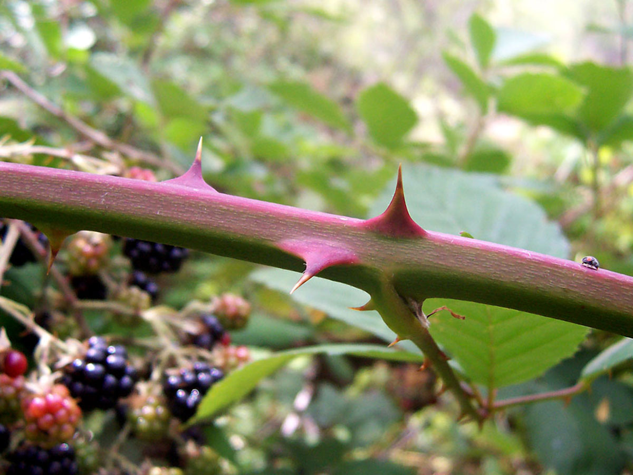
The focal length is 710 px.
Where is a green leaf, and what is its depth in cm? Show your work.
Position in the image: (277, 361)
Edge pixels: (190, 421), (421, 355)
Span in the image = sqrt((421 - 190)^2 + (421 - 355)^2) = 240 px
Actual span: about 6.4 cm
Distance from the camera = focal length * actual span / span in the image = 710 * 6.4 / 240 = 18.9 cm
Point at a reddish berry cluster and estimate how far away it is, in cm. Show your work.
Position in the image: (50, 416)
Edge pixels: (25, 436), (73, 399)
Span in the image = sqrt((73 - 25)^2 + (436 - 399)^2) = 61 px
Actual span: about 1.5 cm
Distance from the camera = focal length * actual span / span in the image = 710 * 1.5 / 61 = 17.5 cm
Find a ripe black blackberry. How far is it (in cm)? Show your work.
Position in the image: (100, 376)
Edge pixels: (77, 398), (126, 351)
Span in the image = sqrt((126 - 77)^2 + (398 - 351)^2) = 68 px
Actual span: about 1.8 cm
Distance from the camera = focal length * actual span / span in the image = 710 * 1.8 / 68 = 18.8 cm
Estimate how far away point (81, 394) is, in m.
0.19
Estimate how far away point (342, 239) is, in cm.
13.2
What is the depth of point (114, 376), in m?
0.19
